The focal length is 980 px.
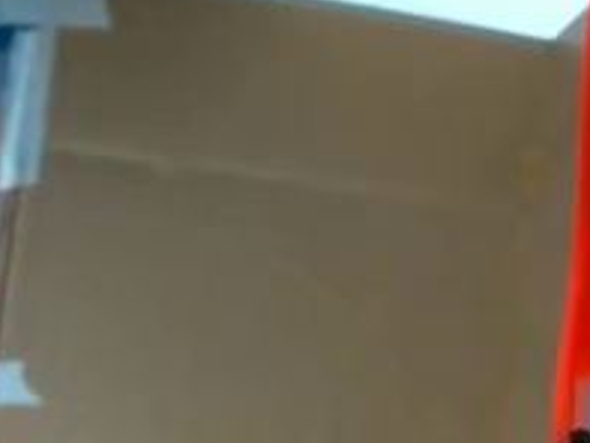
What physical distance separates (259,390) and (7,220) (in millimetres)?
359

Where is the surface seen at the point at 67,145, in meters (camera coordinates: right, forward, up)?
(-0.257, 1.258, 0.091)

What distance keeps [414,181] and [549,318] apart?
30.0 centimetres

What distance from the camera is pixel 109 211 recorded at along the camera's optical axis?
4.095ft

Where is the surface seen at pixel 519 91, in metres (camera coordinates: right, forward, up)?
(0.279, 1.190, 0.163)

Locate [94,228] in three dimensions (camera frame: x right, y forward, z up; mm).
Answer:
(-226, 1250, -8)

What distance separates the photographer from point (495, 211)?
3.908 ft

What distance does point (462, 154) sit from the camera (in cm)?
119.7

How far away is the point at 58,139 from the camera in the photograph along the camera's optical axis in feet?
4.134

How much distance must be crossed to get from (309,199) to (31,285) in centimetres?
33.8

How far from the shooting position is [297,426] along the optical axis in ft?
3.959

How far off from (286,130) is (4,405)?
45.7 centimetres

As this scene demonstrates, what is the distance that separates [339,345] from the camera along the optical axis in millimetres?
1206

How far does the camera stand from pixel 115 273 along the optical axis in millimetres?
1243

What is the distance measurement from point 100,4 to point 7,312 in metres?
0.380

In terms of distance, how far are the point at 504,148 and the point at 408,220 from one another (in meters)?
0.149

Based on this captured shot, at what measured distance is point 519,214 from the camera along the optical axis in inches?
46.80

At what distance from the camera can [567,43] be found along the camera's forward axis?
3.538 ft
